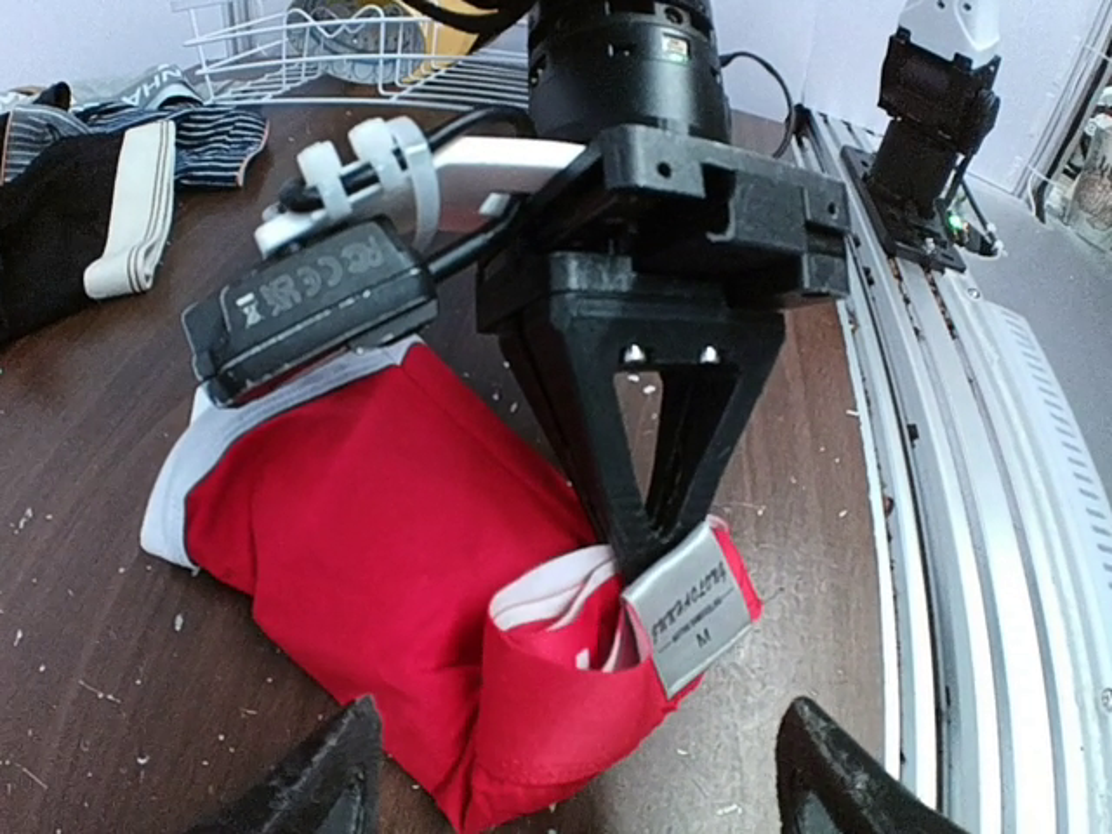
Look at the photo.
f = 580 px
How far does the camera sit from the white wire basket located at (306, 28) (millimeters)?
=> Approx. 335mm.
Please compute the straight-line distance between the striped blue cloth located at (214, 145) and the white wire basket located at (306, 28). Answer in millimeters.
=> Approx. 114mm.
